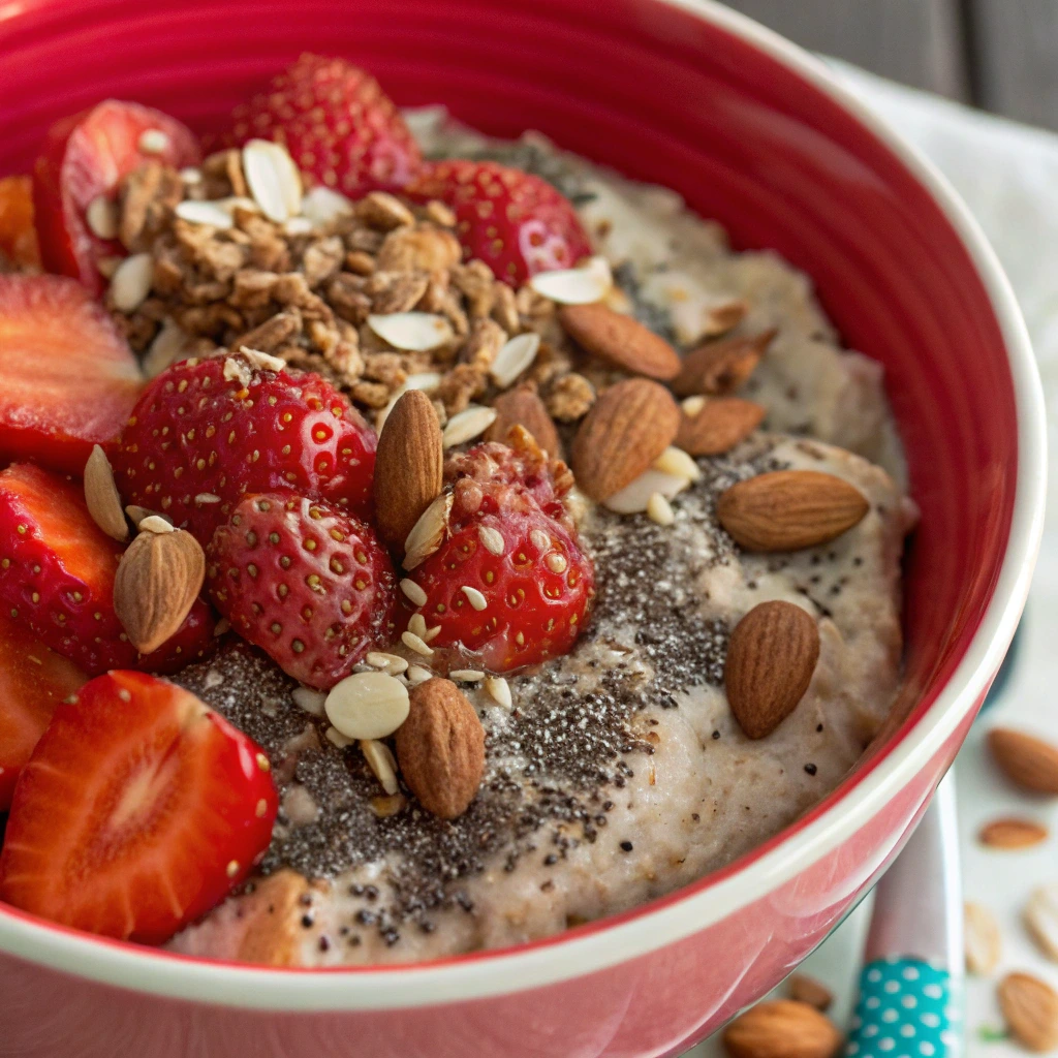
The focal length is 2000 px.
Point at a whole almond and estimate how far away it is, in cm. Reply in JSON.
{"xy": [407, 466], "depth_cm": 26.9}
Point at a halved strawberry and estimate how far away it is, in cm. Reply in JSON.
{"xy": [94, 176], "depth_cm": 31.2}
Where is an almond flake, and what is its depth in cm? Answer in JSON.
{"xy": [411, 331], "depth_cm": 29.6}
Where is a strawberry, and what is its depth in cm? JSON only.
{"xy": [239, 442], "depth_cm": 26.7}
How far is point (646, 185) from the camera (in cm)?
35.2
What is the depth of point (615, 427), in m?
0.294
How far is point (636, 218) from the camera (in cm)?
34.3
